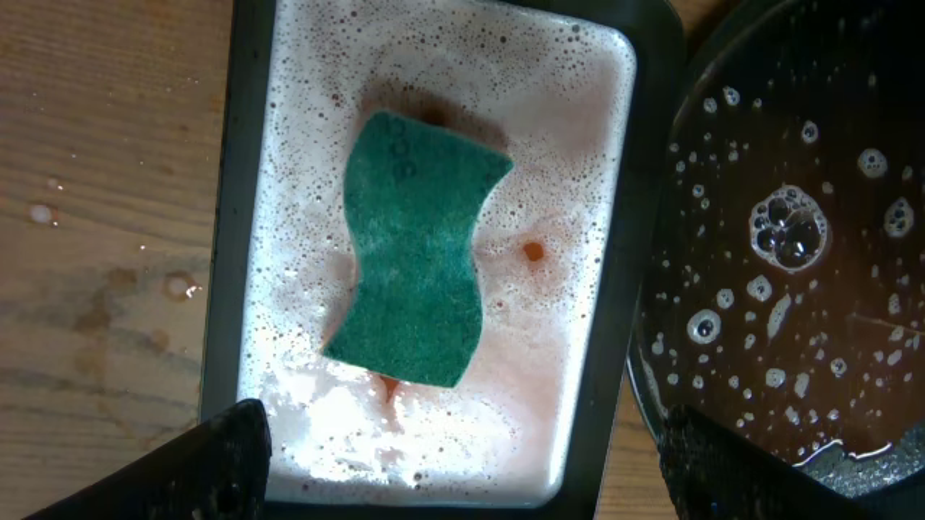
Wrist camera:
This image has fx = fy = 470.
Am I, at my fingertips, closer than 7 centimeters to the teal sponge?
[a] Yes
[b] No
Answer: b
